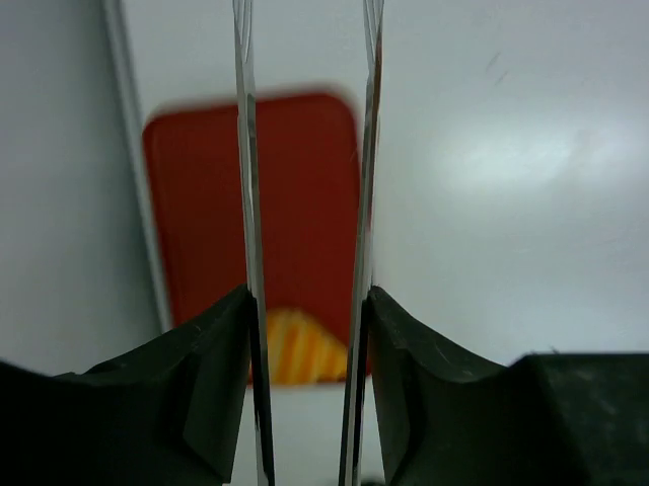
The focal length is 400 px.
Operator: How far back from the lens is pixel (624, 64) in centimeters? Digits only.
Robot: 36.3
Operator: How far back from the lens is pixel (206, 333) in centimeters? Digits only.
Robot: 9.6
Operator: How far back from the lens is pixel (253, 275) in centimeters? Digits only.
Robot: 42.4
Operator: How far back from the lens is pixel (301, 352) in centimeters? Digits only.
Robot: 42.6
